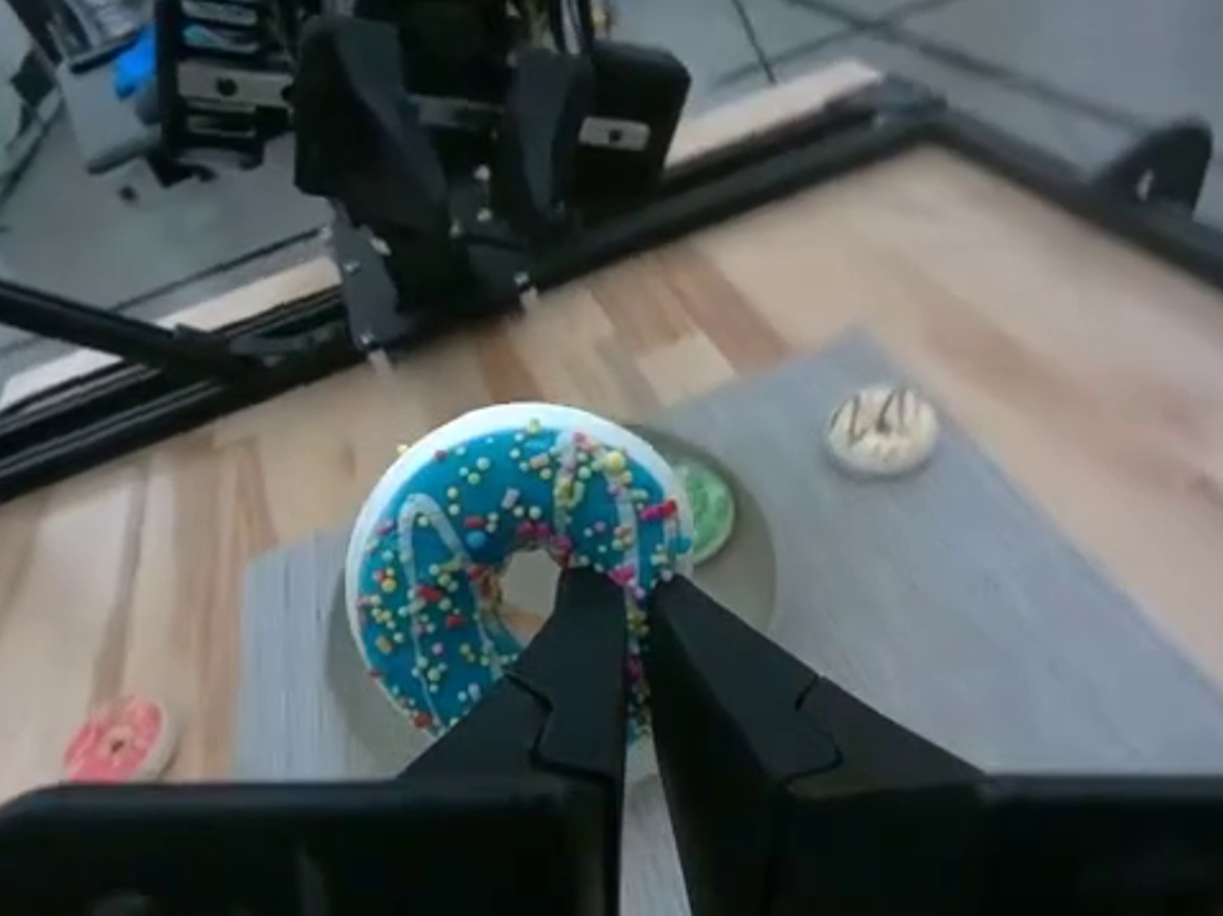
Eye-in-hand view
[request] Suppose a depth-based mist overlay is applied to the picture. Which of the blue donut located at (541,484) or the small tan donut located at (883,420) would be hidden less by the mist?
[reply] the blue donut
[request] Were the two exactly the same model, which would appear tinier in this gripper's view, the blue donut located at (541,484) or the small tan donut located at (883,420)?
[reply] the small tan donut
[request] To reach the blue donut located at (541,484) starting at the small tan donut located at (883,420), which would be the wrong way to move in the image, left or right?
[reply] right
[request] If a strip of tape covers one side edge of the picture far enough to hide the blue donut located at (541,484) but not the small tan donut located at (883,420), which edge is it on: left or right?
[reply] left
